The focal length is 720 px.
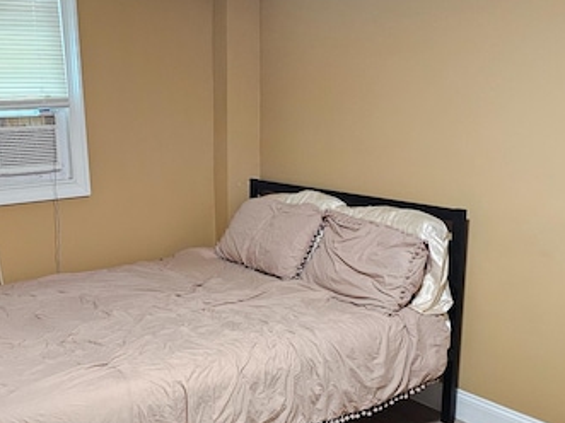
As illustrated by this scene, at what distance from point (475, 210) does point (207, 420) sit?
157 cm

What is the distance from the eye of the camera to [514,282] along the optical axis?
3228mm

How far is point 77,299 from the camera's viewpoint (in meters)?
3.30

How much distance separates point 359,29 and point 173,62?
3.60ft

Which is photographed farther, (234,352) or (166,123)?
(166,123)

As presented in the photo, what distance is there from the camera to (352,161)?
3880 mm

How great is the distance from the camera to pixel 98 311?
3123 mm

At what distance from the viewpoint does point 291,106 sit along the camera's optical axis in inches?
166

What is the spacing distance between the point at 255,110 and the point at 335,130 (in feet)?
2.24

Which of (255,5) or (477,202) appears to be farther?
(255,5)

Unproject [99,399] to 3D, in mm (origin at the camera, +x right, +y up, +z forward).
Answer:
(-609, -630, 2296)

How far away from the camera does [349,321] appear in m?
3.03

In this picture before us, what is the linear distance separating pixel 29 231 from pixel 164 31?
1371 mm

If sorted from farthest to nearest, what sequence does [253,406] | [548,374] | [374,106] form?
[374,106] → [548,374] → [253,406]

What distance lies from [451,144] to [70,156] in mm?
1957

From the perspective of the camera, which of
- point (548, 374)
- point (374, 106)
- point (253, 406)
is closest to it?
point (253, 406)

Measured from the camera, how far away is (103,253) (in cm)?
405

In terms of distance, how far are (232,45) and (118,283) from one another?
1.60m

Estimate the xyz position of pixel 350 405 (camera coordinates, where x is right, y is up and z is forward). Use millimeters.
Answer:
(279, -798, 2938)

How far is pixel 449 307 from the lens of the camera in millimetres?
3357

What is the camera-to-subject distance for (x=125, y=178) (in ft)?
13.4

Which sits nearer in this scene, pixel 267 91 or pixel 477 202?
pixel 477 202

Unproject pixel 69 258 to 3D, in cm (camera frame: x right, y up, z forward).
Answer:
(-120, -26, 392)
